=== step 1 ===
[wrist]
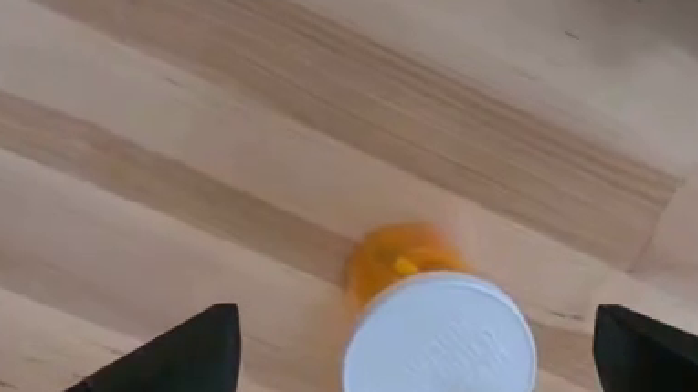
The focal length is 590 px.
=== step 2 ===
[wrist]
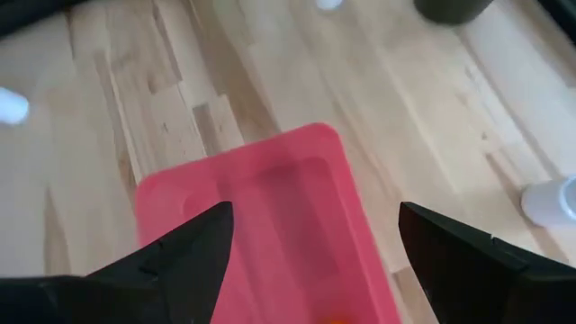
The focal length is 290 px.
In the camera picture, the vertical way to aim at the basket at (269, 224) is down.
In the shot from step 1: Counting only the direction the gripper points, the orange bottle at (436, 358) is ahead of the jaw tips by 2.1 centimetres.
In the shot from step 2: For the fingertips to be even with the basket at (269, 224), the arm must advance 16.4 centimetres.
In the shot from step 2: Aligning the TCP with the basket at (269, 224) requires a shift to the left.
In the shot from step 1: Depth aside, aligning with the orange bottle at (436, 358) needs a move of 0.4 centimetres to the right and 2.0 centimetres down.
